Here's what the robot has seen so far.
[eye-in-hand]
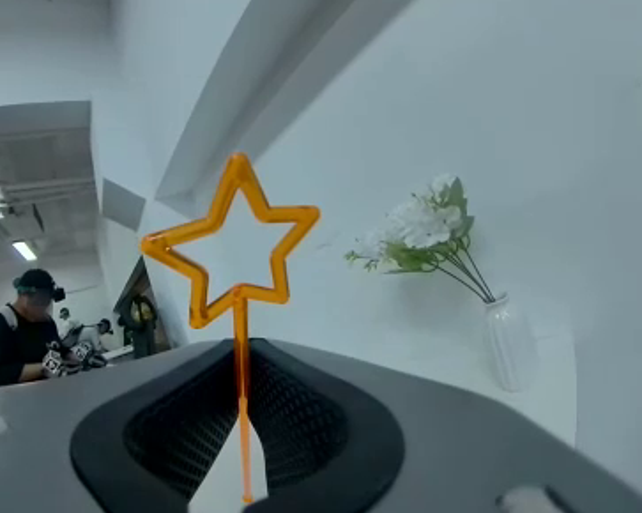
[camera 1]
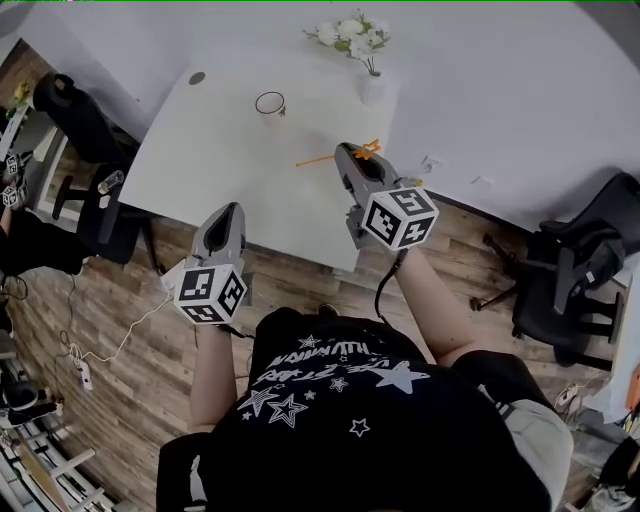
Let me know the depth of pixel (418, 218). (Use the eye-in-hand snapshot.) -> 31.1 cm
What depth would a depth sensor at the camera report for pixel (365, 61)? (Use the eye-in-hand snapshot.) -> 41.7 cm
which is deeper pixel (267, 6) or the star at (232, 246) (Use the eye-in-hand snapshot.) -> the star at (232, 246)
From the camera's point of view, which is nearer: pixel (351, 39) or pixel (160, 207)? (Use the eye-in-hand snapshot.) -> pixel (351, 39)
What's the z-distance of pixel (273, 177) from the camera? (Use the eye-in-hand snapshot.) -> 65.5 cm
